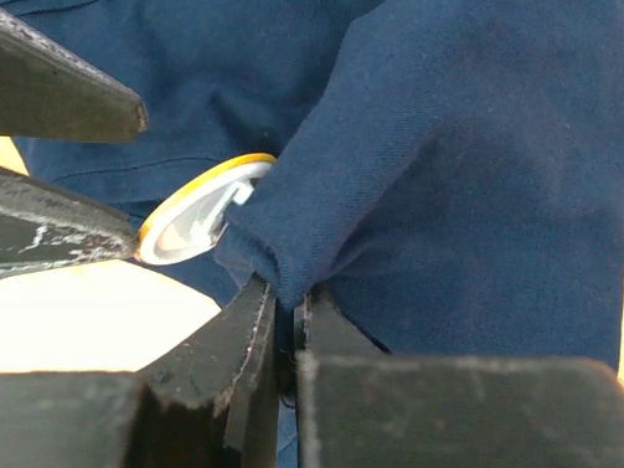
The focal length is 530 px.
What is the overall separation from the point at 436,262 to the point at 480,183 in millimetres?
29

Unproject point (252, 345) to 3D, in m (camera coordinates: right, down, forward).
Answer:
(-0.010, 0.019, 0.090)

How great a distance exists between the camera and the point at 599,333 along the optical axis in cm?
18.8

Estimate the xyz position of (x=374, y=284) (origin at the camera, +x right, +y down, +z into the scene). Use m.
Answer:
(0.020, 0.016, 0.169)

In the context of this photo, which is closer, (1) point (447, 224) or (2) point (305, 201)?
(2) point (305, 201)

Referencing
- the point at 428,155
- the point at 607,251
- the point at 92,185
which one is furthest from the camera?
the point at 92,185

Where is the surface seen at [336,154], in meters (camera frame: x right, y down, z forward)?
(0.006, -0.018, 0.122)

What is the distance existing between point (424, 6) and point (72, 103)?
3.76 inches

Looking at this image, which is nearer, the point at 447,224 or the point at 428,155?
the point at 428,155

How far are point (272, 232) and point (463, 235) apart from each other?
3.08 inches

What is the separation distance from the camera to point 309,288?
4.68 inches

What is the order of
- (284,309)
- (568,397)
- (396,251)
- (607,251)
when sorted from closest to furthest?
1. (568,397)
2. (284,309)
3. (396,251)
4. (607,251)

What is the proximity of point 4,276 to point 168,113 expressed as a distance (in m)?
0.121

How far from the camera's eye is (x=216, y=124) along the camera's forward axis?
21.2cm

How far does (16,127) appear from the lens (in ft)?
0.440

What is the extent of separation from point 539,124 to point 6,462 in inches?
6.40

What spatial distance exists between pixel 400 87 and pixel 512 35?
0.046 metres

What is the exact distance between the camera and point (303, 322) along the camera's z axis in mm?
101

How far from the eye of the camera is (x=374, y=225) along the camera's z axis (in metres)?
0.150

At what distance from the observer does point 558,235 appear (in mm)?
180

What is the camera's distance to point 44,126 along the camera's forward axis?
13.4cm

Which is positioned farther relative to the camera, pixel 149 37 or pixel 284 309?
pixel 149 37

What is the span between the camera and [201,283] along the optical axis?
0.223 m
